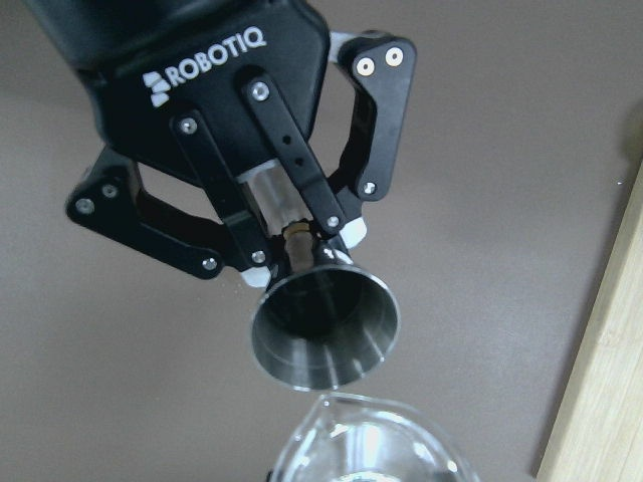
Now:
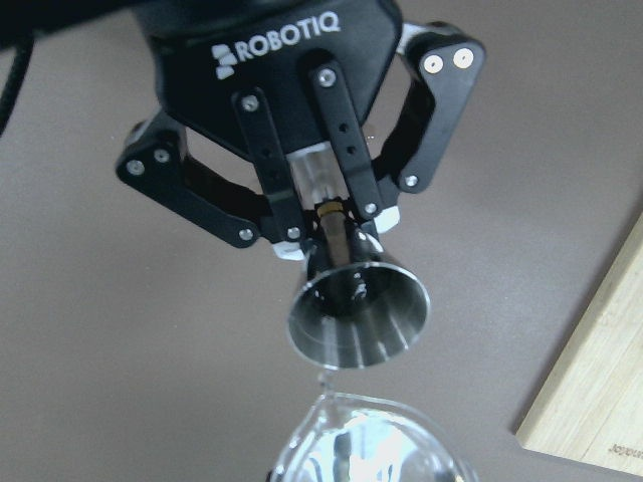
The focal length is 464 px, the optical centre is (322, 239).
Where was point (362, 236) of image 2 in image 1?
moved
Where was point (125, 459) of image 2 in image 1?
out of view
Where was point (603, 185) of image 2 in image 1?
[575, 201]
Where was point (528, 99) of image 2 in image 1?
[484, 126]
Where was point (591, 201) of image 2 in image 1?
[566, 218]
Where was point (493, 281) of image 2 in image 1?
[482, 312]
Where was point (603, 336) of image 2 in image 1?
[607, 357]
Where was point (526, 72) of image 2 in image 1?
[477, 101]
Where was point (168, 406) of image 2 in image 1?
out of view
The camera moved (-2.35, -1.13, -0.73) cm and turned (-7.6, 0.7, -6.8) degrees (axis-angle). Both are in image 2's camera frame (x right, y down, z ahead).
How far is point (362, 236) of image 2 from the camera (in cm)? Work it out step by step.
Match in image 1: it moved, so can't triangulate
Depth: about 16.9 cm
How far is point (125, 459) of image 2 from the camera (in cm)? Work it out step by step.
Match in image 1: out of view, so can't triangulate
Depth: about 41.7 cm
